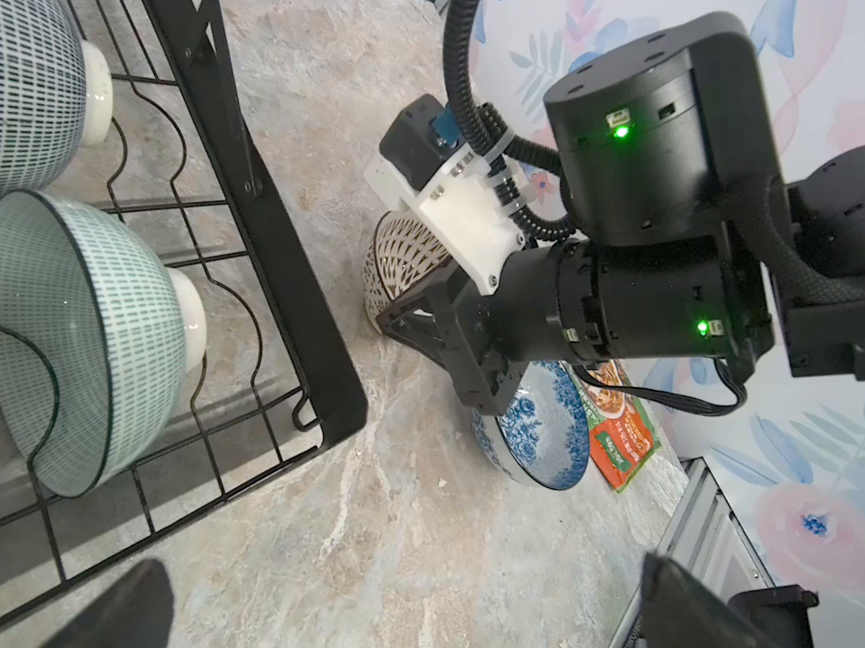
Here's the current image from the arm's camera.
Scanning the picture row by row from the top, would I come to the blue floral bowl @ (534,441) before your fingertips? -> yes
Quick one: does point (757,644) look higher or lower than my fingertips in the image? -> lower
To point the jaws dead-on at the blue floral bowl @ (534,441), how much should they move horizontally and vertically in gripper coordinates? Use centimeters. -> right by 10.7 cm; down by 20.6 cm
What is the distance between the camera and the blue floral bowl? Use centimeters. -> ~42.3 cm
